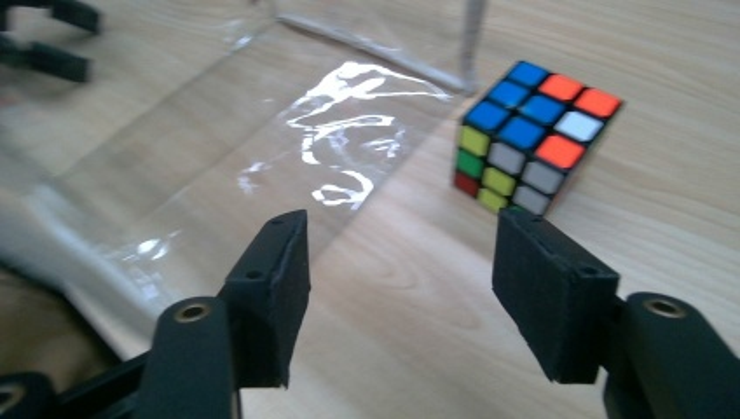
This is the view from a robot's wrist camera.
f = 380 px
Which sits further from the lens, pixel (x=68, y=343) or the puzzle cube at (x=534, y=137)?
pixel (x=68, y=343)
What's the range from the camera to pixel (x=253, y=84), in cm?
30.2 cm
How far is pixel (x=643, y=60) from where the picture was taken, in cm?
27.1 cm
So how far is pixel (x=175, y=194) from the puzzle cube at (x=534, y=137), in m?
0.219 m
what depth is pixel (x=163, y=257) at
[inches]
8.9 in
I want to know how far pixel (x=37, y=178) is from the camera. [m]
0.272 m
